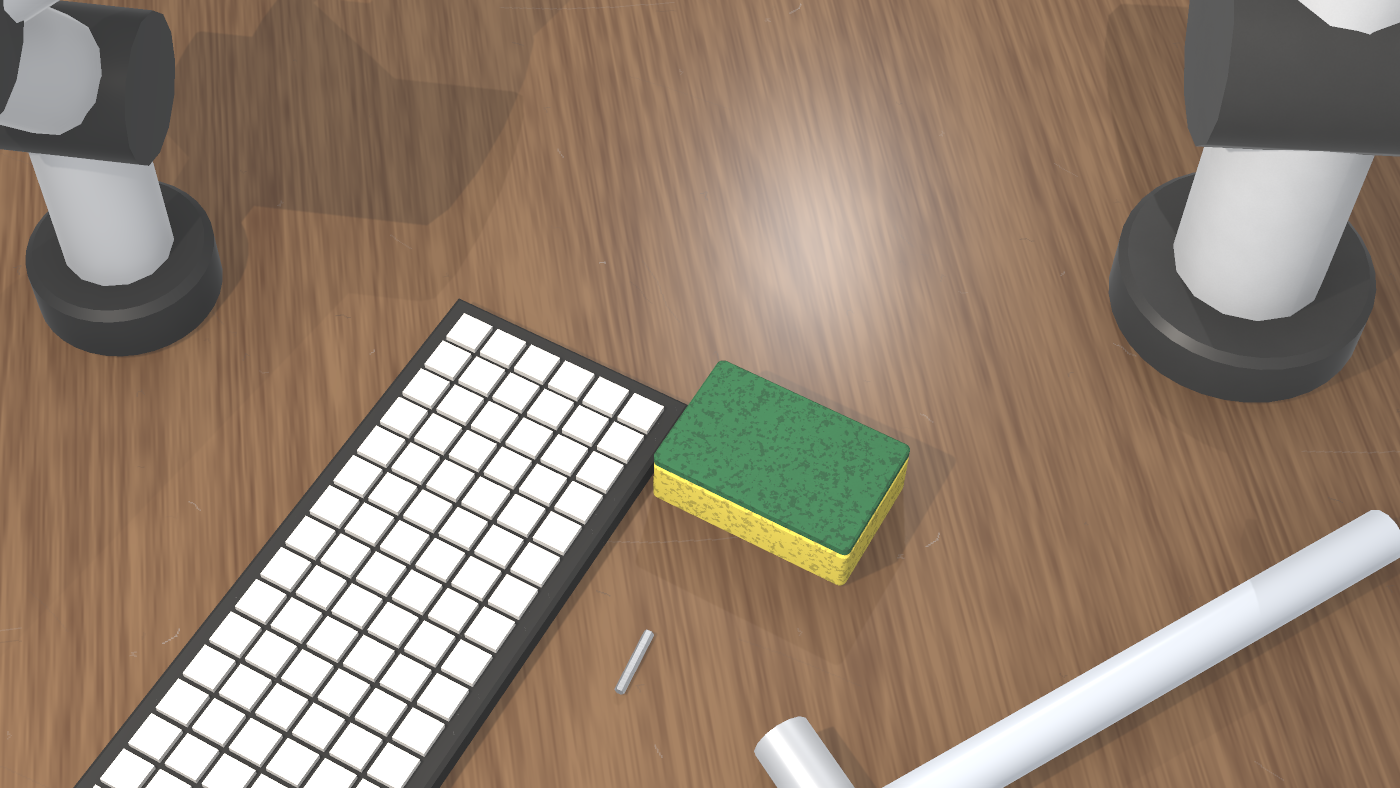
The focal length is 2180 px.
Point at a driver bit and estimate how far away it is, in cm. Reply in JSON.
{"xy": [634, 662], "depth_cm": 96.2}
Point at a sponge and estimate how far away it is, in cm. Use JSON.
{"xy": [780, 471], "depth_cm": 98.7}
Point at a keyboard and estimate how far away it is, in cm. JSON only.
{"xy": [405, 575], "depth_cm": 97.4}
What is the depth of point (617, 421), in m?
1.025
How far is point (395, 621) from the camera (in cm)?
95.7
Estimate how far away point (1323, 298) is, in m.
1.050
